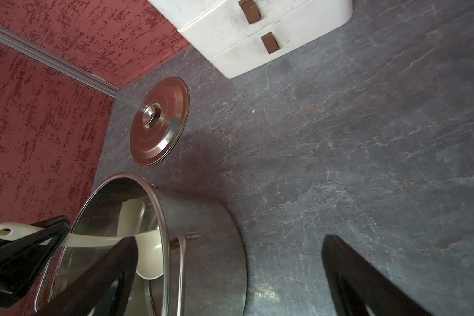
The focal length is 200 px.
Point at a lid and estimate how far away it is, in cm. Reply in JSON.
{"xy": [160, 118], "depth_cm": 56.4}
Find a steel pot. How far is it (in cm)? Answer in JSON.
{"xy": [203, 250], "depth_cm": 24.6}
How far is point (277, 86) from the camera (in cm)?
38.5
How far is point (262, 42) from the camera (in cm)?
37.0
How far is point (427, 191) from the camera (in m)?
0.22
